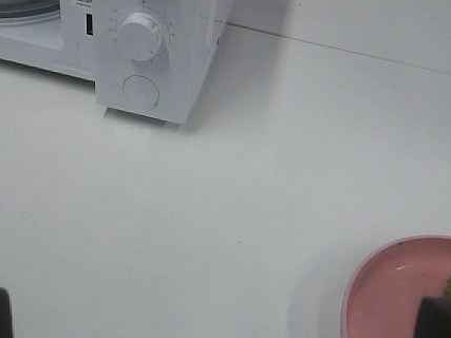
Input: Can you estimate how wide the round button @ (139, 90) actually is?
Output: 32 millimeters
